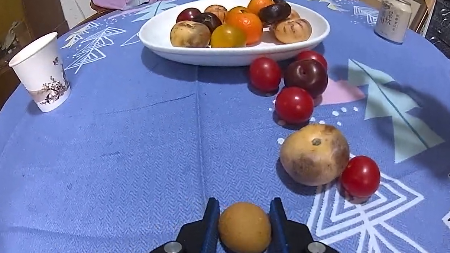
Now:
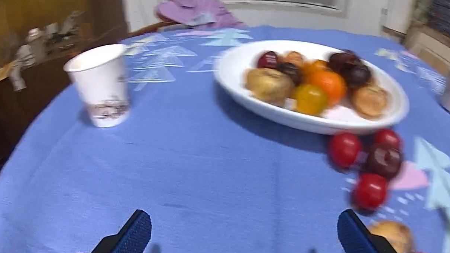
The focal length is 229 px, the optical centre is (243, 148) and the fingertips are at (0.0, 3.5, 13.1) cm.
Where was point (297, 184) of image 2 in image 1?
[219, 112]
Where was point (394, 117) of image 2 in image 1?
[314, 39]
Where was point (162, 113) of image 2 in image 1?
[96, 84]
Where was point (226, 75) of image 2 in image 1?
[148, 37]
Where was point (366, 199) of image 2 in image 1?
[289, 112]
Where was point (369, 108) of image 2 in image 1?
[289, 37]
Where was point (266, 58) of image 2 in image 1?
[184, 13]
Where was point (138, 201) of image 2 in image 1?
[80, 159]
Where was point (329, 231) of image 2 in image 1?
[253, 147]
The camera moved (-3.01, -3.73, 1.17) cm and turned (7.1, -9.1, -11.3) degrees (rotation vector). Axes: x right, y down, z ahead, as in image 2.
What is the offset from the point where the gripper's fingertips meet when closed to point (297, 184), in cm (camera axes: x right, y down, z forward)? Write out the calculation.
In image 1: (219, 112)
Lens distortion: small
Without the rotation = (219, 112) rotated by (-7.1, 9.1, 11.3) degrees = (260, 140)
Parallax in y = 140 − 184 = -44 px
Pixels from centre = 140 − 148 = -8 px
Depth = (focal length × move down − pixels from centre × move ahead) / parallax = (229 × (-3.73) − (-8) × 1.17) / (-44) = (-854.17 − (-9.36)) / (-44) = -844.81 / (-44) = 19.2 cm
Right of the camera ≈ 4.7 cm
Down from the camera ≈ 3.1 cm
Offset = (right, down, depth) − fingertips = (4.7, 3.1, 19.2) − (0.0, 3.5, 13.1) = (4.7, -0.4, 6.1) cm
Between the fingers? no
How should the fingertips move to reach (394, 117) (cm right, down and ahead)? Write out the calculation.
In image 1: (314, 39)
Lens distortion: too large to triangulate
Estimated depth ≈ 20.0 cm
Right of the camera ≈ 15.8 cm
Down from the camera ≈ -3.3 cm
Offset = (right, down, depth) − fingertips = (15.8, -3.3, 20.0) − (0.0, 3.5, 13.1) = (15.8, -6.8, 6.9) cm
Between the fingers? no
